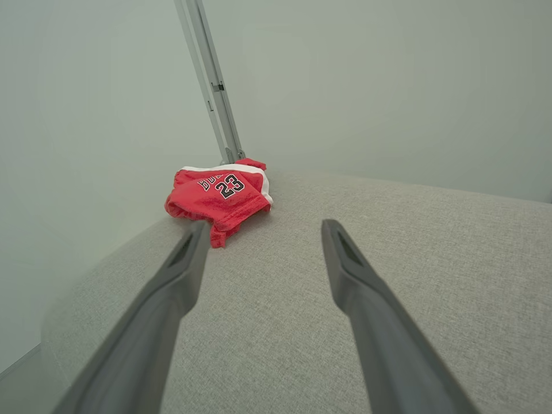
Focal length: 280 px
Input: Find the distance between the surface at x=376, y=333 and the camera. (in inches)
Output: 2.8 in from the camera.
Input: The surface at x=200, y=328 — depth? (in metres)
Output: 0.291 m, roughly.
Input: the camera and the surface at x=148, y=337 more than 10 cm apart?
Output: no
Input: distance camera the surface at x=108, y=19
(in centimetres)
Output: Roughly 68.0 cm from the viewpoint.
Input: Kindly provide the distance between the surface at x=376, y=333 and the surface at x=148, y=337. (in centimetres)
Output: Somewhere around 5.4 cm.
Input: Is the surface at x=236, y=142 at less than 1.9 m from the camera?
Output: yes
